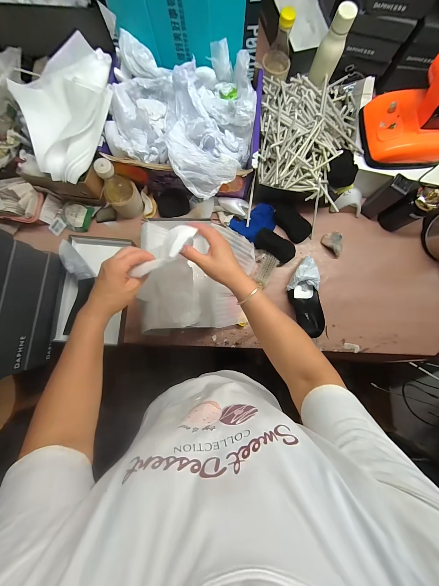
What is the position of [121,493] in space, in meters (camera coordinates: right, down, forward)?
(-0.095, 0.194, 0.214)

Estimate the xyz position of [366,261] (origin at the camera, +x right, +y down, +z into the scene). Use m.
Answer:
(0.480, -0.104, 0.726)

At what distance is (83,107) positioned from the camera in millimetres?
566

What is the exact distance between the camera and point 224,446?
0.847ft

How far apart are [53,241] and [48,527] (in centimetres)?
67.9

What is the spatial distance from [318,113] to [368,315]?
0.585 meters

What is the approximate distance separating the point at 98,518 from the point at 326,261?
730 millimetres

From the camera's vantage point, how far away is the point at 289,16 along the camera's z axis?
57.0 centimetres

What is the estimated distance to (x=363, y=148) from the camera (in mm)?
606

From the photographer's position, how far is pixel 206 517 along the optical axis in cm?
18.8

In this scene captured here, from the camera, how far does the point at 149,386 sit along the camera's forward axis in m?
0.976

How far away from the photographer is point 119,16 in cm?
51.1

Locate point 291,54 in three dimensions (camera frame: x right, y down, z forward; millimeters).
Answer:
(216, -712, 662)

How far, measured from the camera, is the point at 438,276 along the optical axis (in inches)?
26.96

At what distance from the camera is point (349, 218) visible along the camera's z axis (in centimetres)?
70.7

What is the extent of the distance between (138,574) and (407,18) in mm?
1145

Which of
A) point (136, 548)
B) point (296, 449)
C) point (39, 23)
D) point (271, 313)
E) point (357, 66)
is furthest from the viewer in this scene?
point (357, 66)

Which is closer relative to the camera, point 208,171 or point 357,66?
point 208,171

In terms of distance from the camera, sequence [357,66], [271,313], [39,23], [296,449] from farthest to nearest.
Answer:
1. [357,66]
2. [39,23]
3. [271,313]
4. [296,449]

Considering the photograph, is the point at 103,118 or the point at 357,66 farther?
the point at 357,66

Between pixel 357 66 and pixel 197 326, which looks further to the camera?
pixel 357 66

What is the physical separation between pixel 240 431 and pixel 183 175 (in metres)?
0.533

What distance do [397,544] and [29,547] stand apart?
28.7cm
